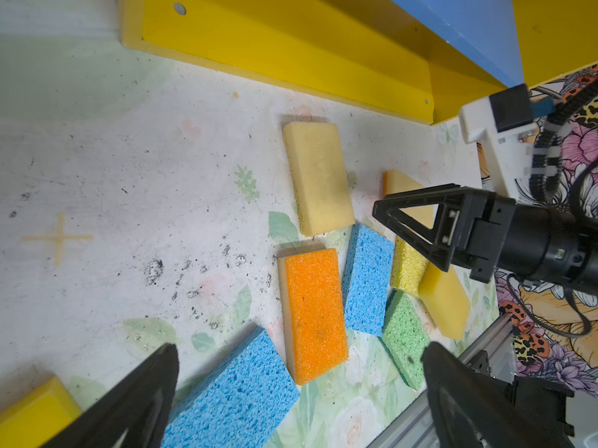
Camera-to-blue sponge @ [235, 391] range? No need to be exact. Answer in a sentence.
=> That's 21 cm.
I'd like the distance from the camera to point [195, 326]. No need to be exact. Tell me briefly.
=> Roughly 21 cm from the viewpoint.
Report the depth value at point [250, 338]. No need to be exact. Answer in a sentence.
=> It's about 23 cm away.
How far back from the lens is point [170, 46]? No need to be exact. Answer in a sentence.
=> I'd say 20 cm.
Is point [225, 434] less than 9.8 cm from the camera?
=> No
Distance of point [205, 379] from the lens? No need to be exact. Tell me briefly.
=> 21 cm.
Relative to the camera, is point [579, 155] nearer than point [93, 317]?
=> No
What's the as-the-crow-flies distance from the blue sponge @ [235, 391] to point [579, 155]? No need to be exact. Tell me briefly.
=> About 81 cm.
